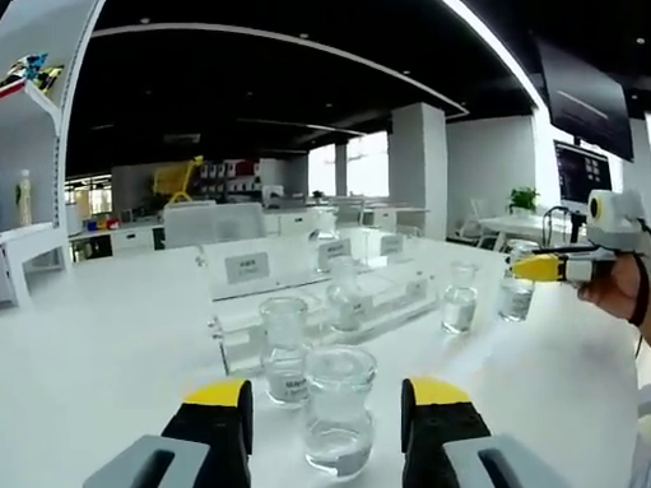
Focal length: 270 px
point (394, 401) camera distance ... 20.1 cm
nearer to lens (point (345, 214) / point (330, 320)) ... point (330, 320)
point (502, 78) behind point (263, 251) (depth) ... 238.8 cm
